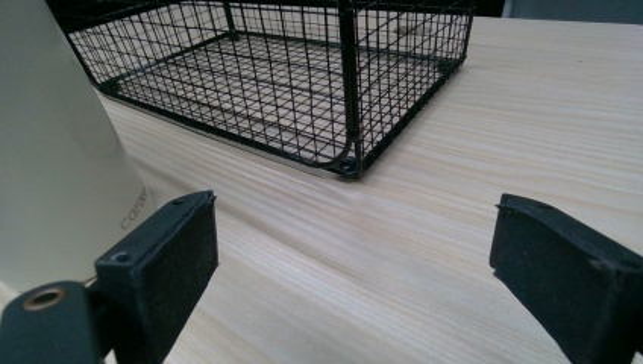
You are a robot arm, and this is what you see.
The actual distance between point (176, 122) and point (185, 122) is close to 0.018 m.
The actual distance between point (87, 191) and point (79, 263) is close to 0.036 m.
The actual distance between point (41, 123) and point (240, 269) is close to 0.099 m.
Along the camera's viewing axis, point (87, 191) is 0.145 m out.
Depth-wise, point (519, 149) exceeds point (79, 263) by 0.061 m.
